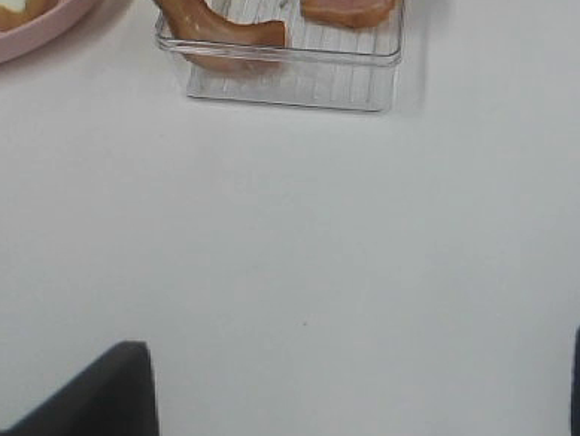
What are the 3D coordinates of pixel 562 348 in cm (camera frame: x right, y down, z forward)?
(12.7, 6.1, 34.1)

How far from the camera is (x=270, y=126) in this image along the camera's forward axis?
423mm

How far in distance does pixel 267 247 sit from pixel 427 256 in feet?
0.27

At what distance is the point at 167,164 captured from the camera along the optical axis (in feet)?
1.35

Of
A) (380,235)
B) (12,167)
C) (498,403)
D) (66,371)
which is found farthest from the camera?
(12,167)

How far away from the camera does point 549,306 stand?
0.35 meters

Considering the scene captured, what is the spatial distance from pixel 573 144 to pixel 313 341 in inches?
7.24

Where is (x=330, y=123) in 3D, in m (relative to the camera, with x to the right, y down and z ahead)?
(0.023, -0.054, 0.422)

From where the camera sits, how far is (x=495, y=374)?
1.107 feet

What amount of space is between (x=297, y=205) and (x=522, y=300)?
0.12 metres

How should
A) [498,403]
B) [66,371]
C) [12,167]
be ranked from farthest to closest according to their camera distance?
[12,167] > [66,371] > [498,403]

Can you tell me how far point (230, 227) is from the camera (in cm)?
38.9

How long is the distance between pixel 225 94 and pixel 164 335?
147 millimetres

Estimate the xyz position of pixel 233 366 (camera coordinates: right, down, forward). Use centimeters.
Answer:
(-2.6, 6.8, 34.9)

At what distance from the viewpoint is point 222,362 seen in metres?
0.35

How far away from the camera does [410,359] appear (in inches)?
13.55

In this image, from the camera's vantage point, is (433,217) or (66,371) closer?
(66,371)

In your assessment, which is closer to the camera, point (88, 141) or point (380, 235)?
point (380, 235)

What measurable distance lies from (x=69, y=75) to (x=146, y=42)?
4.9cm

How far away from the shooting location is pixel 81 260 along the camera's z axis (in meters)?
0.38

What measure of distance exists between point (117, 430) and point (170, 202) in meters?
0.30

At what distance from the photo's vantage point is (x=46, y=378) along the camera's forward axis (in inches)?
13.86

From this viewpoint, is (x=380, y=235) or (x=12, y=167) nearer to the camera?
(x=380, y=235)
